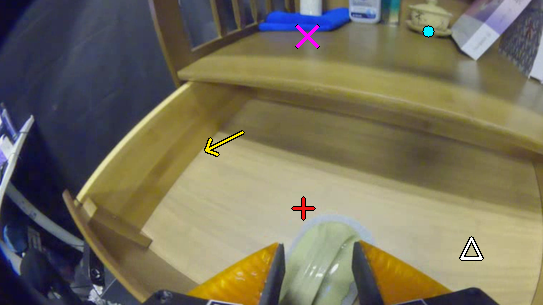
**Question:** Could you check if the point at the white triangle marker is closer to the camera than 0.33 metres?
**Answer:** yes

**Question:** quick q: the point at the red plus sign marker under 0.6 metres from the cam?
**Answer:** yes

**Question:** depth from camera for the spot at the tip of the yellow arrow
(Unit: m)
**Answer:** 0.324 metres

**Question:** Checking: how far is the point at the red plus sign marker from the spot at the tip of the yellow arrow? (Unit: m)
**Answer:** 0.173 metres

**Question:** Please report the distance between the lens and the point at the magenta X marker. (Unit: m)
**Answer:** 0.303 metres

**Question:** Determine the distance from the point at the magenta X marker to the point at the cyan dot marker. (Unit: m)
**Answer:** 0.208 metres

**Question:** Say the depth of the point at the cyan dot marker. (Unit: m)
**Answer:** 0.264 metres

